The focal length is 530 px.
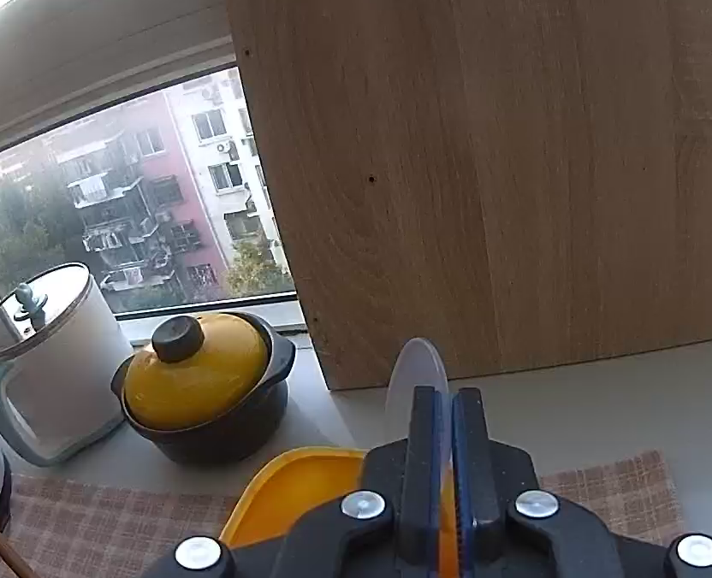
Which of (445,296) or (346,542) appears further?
(445,296)

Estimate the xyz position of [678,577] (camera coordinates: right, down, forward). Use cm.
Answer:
(4.4, 4.2, 5.6)

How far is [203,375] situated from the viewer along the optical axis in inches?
17.42

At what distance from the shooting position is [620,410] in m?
0.409

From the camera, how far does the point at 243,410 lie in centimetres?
43.3

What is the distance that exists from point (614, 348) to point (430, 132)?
0.267m

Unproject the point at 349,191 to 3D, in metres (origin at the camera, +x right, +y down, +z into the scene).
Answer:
(-0.006, -0.078, 0.423)

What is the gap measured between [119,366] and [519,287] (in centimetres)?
43.6

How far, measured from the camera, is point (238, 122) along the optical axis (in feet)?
1.741

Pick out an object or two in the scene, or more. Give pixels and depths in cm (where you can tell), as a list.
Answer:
- thin pale utensil (419,366)
- checked cloth (106,533): 42.6 cm
- large wooden board (542,130): 37.2 cm
- white kettle (46,362): 47.0 cm
- yellow-lidded black pot (204,392): 43.4 cm
- yellow container (294,480): 28.8 cm

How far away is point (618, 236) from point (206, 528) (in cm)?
43.5

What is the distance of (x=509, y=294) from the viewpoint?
0.444 metres

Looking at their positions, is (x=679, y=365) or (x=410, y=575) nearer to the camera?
(x=410, y=575)

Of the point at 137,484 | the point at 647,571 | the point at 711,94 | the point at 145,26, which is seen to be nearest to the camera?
the point at 647,571

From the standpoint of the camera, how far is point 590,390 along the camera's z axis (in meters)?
0.438

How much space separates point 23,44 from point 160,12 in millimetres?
181

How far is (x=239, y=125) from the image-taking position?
532mm

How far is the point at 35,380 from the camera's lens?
467 mm
